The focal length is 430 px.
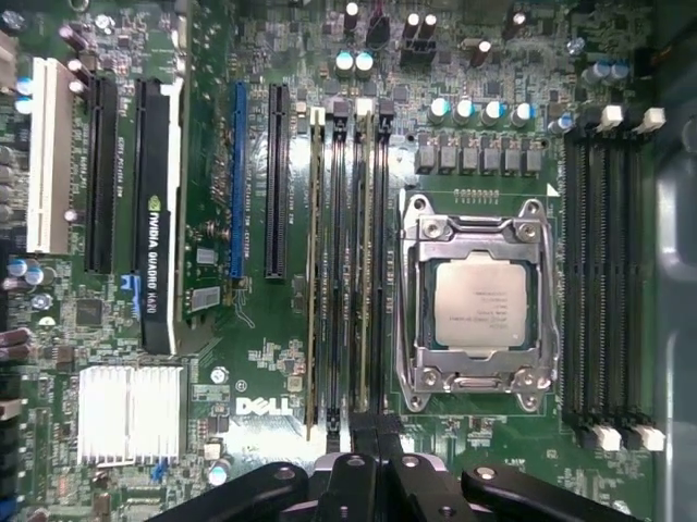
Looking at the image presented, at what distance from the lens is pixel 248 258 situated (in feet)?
0.667

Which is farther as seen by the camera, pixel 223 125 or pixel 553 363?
pixel 553 363

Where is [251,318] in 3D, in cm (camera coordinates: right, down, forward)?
(-4.5, 2.4, 20.3)

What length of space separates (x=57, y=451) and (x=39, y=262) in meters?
0.088

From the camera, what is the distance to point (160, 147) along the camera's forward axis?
0.134 meters

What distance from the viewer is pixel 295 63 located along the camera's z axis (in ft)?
0.678

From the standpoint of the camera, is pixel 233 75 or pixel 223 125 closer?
pixel 223 125

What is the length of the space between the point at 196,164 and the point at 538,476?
0.681ft

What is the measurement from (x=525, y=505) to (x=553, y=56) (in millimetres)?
207

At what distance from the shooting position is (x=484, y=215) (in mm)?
206

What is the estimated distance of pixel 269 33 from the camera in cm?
20.6

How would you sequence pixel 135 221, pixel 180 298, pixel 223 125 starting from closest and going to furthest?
pixel 180 298
pixel 223 125
pixel 135 221

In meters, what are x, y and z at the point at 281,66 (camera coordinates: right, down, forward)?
(-0.031, -0.097, 0.206)

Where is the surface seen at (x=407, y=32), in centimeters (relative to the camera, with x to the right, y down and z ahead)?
(2.9, -11.2, 20.3)

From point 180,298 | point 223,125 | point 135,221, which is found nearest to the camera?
point 180,298

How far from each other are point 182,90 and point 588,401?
0.218 m

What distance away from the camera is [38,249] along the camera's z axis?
7.26 inches

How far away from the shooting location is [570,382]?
0.676 ft

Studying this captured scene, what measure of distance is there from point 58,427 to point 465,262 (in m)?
0.204

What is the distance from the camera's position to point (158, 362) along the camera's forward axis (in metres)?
0.200

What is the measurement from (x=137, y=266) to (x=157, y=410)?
0.065 m

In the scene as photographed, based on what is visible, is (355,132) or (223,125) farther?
(355,132)

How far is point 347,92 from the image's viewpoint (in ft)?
0.681
